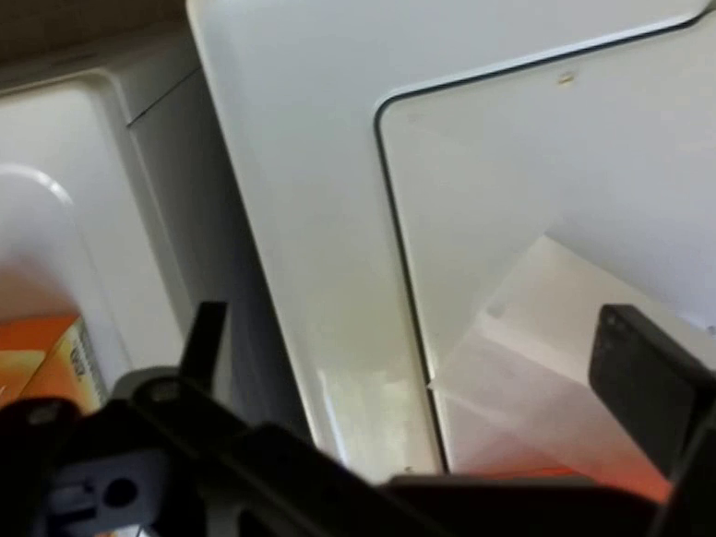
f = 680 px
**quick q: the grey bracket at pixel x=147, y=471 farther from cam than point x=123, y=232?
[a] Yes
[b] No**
[b] No

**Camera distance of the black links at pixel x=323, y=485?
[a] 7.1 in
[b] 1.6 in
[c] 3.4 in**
[c] 3.4 in

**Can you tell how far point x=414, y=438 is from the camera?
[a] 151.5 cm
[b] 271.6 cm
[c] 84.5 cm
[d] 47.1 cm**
[d] 47.1 cm

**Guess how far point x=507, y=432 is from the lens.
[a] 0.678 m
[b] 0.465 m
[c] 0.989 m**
[b] 0.465 m

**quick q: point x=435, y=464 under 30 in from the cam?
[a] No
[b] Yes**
[b] Yes

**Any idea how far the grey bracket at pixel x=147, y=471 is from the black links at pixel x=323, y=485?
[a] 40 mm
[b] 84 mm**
[a] 40 mm

